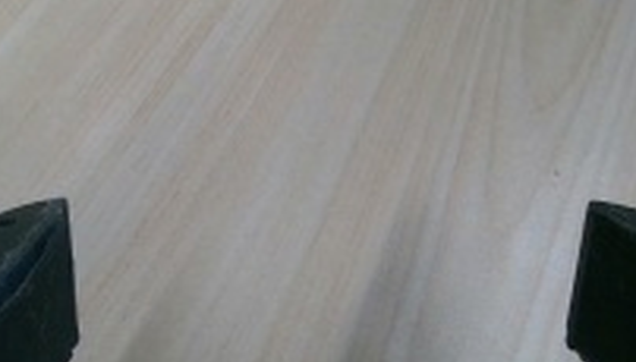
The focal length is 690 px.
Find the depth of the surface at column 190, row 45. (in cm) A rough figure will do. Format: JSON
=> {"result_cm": 16}
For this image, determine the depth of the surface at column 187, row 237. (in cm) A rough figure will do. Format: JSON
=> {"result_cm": 13}
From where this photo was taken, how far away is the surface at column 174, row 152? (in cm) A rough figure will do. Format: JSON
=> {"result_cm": 14}
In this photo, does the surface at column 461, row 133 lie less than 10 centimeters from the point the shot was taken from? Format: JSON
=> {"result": false}
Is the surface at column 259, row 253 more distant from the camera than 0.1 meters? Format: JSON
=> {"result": true}
